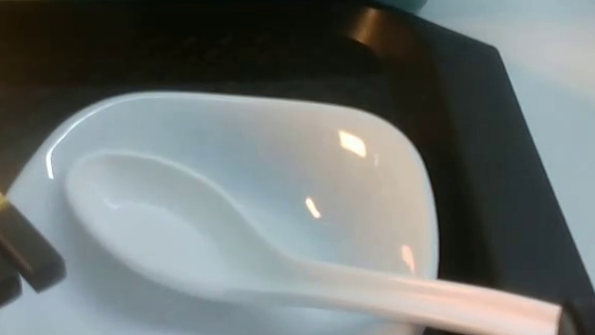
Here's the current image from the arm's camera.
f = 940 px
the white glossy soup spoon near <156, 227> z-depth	11.9 in
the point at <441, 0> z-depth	17.4 in
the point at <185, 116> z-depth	12.6 in
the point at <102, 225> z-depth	11.6 in
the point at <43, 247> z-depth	7.9 in
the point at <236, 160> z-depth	12.6 in
